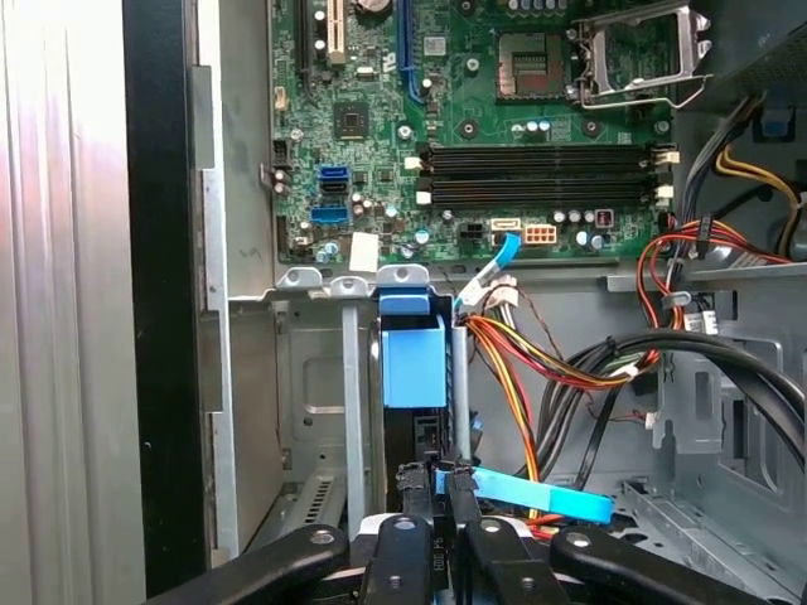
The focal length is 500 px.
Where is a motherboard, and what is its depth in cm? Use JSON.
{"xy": [435, 126], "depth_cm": 30.7}
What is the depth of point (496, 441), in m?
0.33
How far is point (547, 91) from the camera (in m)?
0.31
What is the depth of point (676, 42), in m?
0.29
